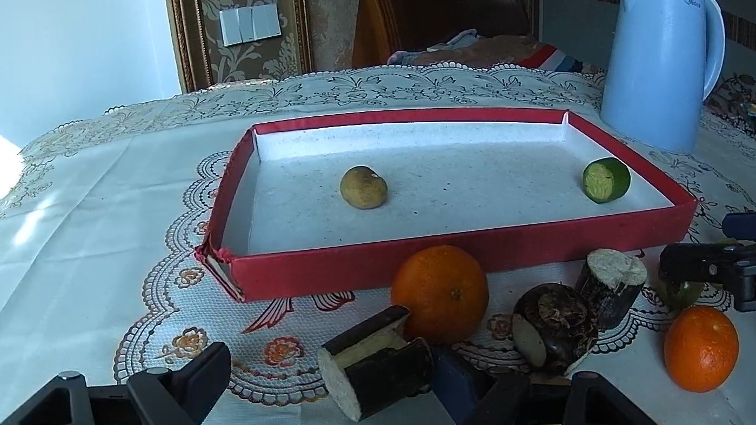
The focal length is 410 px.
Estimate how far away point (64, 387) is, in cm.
8.0
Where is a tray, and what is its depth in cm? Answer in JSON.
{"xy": [484, 180], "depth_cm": 28.8}
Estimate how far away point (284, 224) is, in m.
0.26
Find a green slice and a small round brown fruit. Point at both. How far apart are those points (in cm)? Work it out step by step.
Green slice: at (608, 176), depth ≈ 23.9 cm
Small round brown fruit: at (361, 188), depth ≈ 24.9 cm
Gap in the image plane ≈ 18.1 cm
Depth gap = 24.9 - 23.9 = 1.0 cm
Distance = √(gap in the image plane² + depth gap²) = √(18.1² + 1.0²) = 18.1 cm
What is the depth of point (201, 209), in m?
0.28
